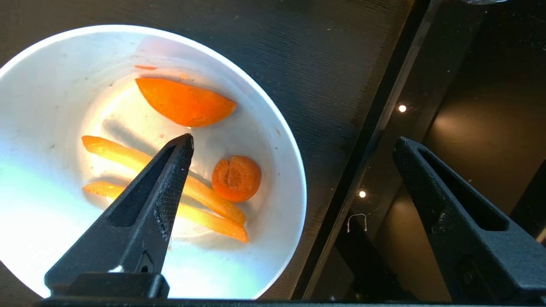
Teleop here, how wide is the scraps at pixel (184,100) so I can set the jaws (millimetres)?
Approximately 20 millimetres.
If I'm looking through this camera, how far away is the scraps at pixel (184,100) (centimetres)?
12.9 centimetres, roughly.
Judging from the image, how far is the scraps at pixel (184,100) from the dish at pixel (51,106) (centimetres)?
5.3 centimetres
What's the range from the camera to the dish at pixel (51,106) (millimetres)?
112 millimetres.
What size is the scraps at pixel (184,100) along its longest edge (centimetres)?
Roughly 4.2 centimetres at its longest.
